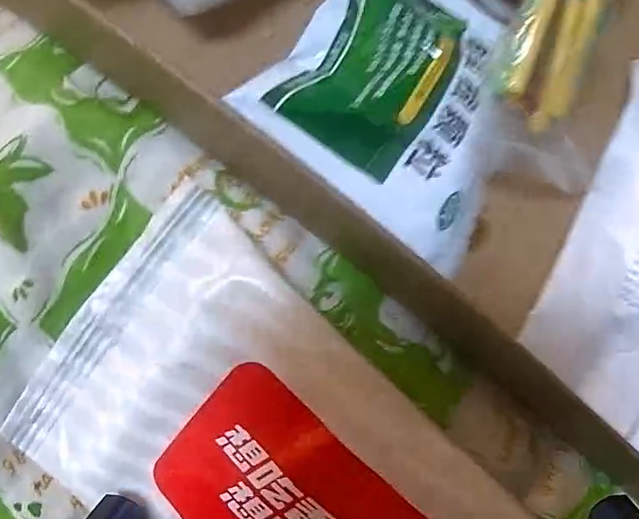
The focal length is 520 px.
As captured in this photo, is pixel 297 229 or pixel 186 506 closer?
pixel 186 506

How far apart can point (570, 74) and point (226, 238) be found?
3.77 inches

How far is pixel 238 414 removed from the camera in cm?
9.6

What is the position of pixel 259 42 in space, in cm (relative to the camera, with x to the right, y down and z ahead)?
(-1.6, -5.5, 12.3)

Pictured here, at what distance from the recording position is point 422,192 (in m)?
0.114

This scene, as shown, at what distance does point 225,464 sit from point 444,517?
4.7 cm

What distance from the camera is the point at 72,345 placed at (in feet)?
0.321

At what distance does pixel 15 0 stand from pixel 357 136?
0.089 m

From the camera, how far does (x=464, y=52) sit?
122 millimetres

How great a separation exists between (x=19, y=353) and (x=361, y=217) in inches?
2.97

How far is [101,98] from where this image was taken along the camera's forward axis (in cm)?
10.9

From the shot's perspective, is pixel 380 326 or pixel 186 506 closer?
pixel 186 506

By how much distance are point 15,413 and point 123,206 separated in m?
0.050

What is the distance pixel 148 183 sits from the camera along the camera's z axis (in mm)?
110

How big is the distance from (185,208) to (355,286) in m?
0.042

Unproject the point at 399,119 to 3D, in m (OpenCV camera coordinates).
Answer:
(0.017, -0.032, 0.114)

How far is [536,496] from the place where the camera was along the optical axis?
4.67 inches

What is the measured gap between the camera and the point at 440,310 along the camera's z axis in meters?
0.104

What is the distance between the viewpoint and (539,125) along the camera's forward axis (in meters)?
0.124

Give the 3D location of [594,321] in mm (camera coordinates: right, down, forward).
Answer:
(70, 14, 121)
